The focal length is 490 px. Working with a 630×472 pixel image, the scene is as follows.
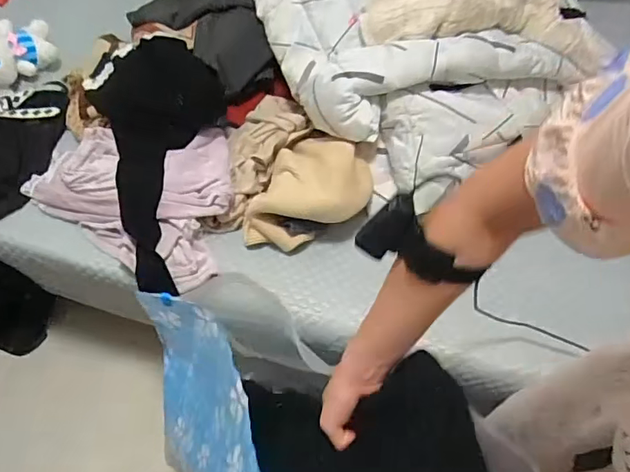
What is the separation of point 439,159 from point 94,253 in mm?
735

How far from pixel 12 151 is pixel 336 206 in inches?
30.44

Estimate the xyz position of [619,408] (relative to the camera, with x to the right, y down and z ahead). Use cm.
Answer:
(35.1, 19.9, 59.1)

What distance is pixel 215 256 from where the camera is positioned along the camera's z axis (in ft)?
3.29

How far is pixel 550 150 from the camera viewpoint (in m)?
0.36

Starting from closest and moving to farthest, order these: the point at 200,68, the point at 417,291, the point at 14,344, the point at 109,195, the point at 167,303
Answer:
the point at 417,291, the point at 167,303, the point at 109,195, the point at 200,68, the point at 14,344

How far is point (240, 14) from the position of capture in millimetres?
1182

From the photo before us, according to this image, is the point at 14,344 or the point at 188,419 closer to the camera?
the point at 188,419

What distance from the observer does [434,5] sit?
1.01 metres

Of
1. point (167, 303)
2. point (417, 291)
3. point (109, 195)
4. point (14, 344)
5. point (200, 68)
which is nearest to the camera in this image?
point (417, 291)

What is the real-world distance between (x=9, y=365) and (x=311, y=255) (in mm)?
1019

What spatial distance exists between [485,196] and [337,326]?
57.7 centimetres

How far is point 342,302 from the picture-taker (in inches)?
38.60

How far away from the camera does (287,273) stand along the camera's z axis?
1.00 m

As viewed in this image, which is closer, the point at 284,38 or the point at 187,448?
the point at 187,448

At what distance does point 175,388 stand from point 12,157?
725 millimetres

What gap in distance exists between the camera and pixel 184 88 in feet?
3.68

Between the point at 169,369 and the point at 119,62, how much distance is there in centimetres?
68.9

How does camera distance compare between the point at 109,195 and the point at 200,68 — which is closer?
the point at 109,195

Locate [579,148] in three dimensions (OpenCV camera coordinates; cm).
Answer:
(17.2, -5.7, 33.3)

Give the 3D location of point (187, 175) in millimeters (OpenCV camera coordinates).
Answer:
(-271, -129, 1023)

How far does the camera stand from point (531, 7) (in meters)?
1.06

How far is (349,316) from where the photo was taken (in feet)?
3.18
